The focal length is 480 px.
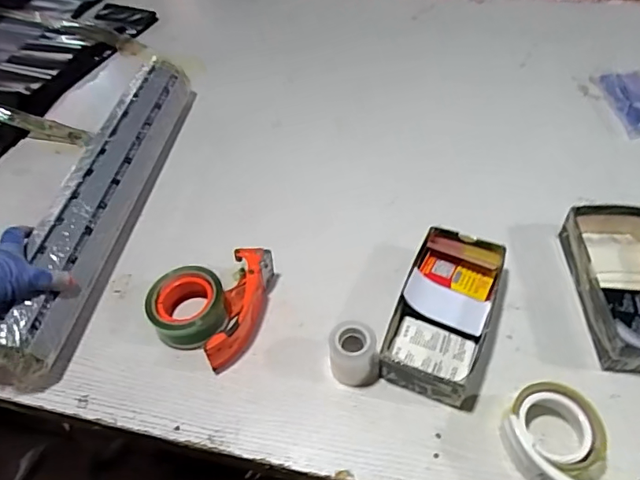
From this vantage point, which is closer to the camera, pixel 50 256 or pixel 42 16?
pixel 50 256

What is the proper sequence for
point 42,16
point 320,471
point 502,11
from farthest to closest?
point 42,16 → point 502,11 → point 320,471

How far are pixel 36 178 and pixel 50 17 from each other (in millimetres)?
647

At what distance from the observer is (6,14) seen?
3.938 feet

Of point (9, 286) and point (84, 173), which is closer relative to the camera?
point (9, 286)

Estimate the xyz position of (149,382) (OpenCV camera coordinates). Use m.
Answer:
(-0.206, 0.172, 0.580)

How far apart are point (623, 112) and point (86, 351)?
3.083 feet

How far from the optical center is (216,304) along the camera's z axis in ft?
1.99

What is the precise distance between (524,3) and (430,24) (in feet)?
0.75

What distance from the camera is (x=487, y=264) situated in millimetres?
617

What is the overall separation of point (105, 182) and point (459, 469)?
0.59 meters

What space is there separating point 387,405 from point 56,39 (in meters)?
1.11

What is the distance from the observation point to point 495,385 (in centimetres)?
55.3

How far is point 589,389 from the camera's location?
54.0cm

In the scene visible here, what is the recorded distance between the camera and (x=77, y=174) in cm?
69.0

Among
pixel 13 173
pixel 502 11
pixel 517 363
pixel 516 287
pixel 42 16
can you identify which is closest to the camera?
pixel 517 363

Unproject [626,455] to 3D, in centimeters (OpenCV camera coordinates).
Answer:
(31.9, 22.4, 49.7)

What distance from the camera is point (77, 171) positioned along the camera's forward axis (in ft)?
2.27

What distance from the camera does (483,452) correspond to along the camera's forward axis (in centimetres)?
50.8

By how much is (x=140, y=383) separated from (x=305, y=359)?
19.9 cm

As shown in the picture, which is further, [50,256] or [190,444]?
[50,256]

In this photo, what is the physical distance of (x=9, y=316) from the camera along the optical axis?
54.6 centimetres

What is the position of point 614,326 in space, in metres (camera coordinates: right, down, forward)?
(0.329, 0.097, 0.534)
